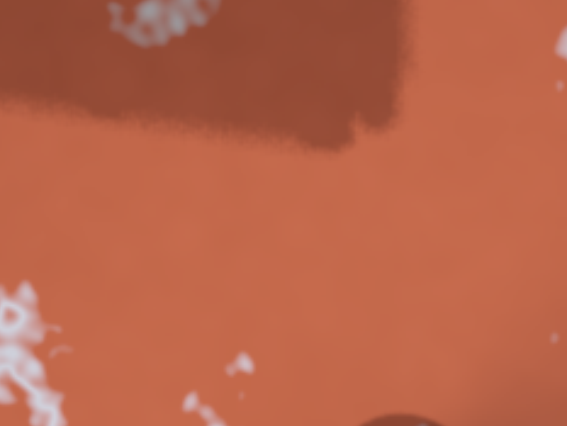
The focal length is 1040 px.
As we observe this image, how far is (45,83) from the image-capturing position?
0.23 meters

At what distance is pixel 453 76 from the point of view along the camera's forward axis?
0.708ft

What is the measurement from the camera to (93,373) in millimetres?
243

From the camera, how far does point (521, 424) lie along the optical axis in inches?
8.92

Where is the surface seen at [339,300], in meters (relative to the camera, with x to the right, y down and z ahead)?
(0.012, 0.019, 0.229)

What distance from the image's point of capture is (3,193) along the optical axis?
0.783ft

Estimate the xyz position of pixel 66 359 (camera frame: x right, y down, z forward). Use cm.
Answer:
(-5.0, 3.3, 24.3)

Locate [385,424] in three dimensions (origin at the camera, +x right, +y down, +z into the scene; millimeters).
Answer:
(23, 46, 232)

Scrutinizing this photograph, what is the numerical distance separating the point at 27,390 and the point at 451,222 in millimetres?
105

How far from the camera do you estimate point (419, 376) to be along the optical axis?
0.751 feet

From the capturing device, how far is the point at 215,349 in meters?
0.24

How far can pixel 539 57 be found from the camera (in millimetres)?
212

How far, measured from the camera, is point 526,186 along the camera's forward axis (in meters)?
0.22
